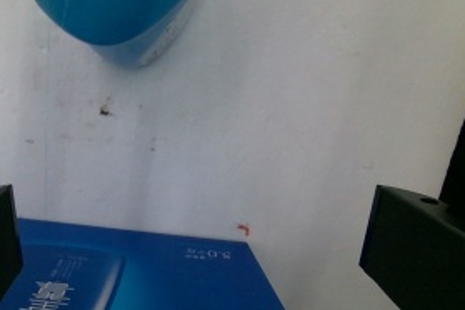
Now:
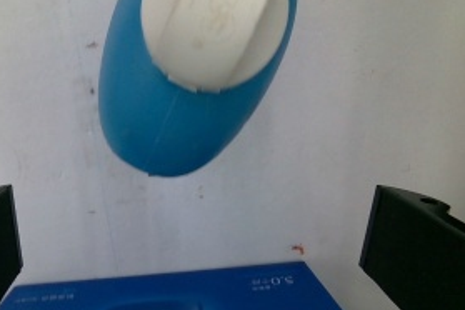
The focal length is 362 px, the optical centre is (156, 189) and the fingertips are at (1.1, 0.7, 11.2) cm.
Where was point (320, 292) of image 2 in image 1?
[257, 274]
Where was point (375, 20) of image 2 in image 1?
out of view
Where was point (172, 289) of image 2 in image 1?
[99, 241]
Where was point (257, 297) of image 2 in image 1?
[188, 264]
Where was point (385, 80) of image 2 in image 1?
[368, 65]
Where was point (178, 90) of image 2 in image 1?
out of view
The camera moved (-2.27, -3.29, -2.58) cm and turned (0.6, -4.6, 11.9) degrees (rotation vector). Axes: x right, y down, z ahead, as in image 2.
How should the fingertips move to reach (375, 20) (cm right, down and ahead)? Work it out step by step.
Same point in image 1: out of view, so can't triangulate
Depth by eye ≈ 25.4 cm
Right of the camera ≈ 15.6 cm
Down from the camera ≈ -12.0 cm
From the fingertips = (right, down, depth) - fingertips = (15.6, -12.0, 25.4) - (1.1, 0.7, 11.2) = (14.5, -12.7, 14.2) cm
Would closing now pinch that exact spot? no
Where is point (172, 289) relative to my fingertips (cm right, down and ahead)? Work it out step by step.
Same point in image 1: (99, 241)
Lens distortion: small
Corrected for the turn = (99, 241) rotated by (-0.6, 4.6, -11.9) degrees = (140, 252)
Disparity in y = 252 - 289 = -37 px
Pixels from centre = 252 - 189 = 63 px
Depth = (focal length · move down - pixels from centre · move ahead) / disparity = (362 · (-3.29) - 63 · (-2.58)) / (-37) = (-1190.98 - (-162.54)) / (-37) = -1028.44 / (-37) = 27.8 cm
Right of the camera = (x - centre x) · depth / focal length = (172 - 156) · 27.8 / 362 = 1.2 cm
Down from the camera = (y - centre y) · depth / focal length = (289 - 189) · 27.8 / 362 = 7.7 cm
From the fingertips = (right, down, depth) - fingertips = (1.2, 7.7, 27.8) - (1.1, 0.7, 11.2) = (0.1, 7.0, 16.6) cm
Would closing now pinch that exact spot? no
